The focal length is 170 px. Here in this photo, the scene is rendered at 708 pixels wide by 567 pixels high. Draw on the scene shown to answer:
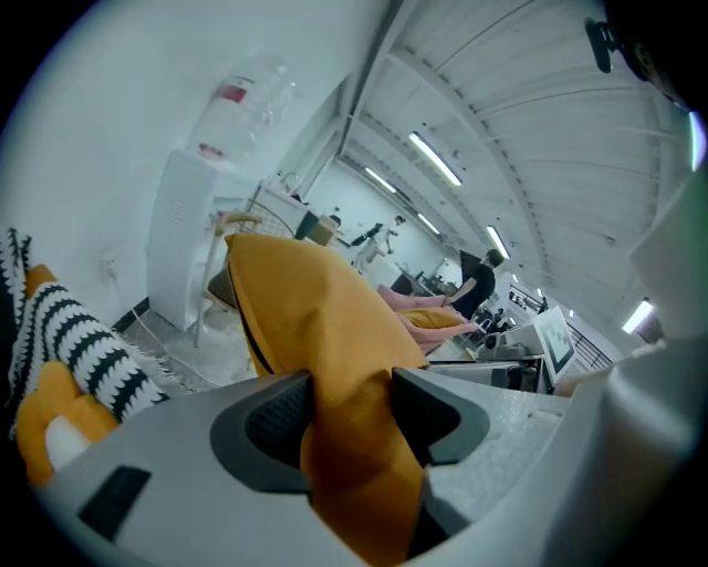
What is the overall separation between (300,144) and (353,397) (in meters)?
3.131

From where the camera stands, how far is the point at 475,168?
6.932ft

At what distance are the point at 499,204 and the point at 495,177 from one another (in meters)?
0.725

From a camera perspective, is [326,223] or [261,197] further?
[326,223]

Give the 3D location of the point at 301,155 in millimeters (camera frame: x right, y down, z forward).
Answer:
(-918, -2329, 2478)

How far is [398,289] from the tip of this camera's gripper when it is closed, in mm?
2955

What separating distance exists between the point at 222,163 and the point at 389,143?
11.875ft

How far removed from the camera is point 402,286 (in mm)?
2911

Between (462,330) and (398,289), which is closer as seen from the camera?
(462,330)

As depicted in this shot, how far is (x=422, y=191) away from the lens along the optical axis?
4.455m

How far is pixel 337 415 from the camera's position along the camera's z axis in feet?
0.265

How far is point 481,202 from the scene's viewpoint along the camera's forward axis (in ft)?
9.267

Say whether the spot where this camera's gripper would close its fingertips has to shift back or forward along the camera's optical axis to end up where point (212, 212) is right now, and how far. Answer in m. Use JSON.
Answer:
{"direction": "forward", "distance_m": 0.397}

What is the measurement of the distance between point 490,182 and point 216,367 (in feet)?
13.190

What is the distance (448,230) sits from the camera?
17.778 feet

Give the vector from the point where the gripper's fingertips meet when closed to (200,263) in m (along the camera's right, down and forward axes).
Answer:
(-0.686, -0.157, 0.484)

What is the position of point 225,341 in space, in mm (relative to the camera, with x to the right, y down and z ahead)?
(-745, 323, 815)

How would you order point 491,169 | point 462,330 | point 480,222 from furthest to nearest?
point 480,222 > point 491,169 > point 462,330

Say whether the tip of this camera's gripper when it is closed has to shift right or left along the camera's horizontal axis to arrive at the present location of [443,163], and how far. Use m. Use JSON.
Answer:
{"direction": "right", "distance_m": 1.431}

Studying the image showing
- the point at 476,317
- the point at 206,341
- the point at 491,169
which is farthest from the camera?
the point at 476,317

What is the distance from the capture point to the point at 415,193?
15.852ft

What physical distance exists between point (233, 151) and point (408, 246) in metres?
5.886

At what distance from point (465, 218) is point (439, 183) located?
3.928 ft

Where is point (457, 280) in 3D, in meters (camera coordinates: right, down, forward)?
(3.934, -0.208, 5.738)

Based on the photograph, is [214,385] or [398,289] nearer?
[214,385]

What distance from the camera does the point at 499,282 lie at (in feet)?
13.783

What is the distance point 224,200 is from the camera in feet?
1.761
